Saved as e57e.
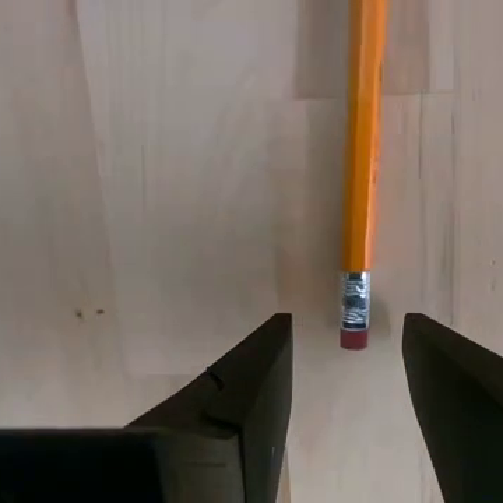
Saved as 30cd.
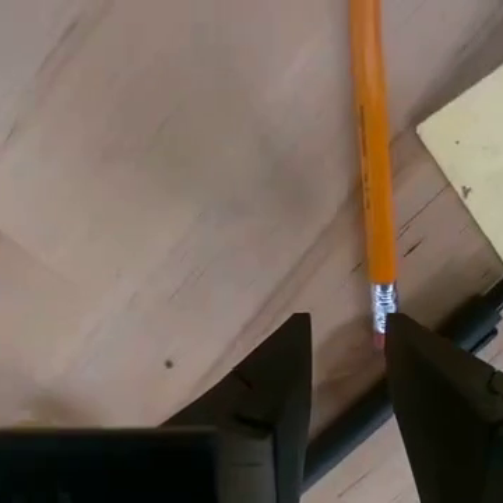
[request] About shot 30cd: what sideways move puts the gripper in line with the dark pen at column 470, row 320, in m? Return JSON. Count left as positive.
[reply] {"left_m": -0.035}
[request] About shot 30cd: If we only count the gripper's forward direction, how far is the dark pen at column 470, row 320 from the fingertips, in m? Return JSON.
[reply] {"result_m": 0.018}
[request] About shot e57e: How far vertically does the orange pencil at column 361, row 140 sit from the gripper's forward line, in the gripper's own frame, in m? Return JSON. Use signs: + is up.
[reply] {"up_m": 0.044}
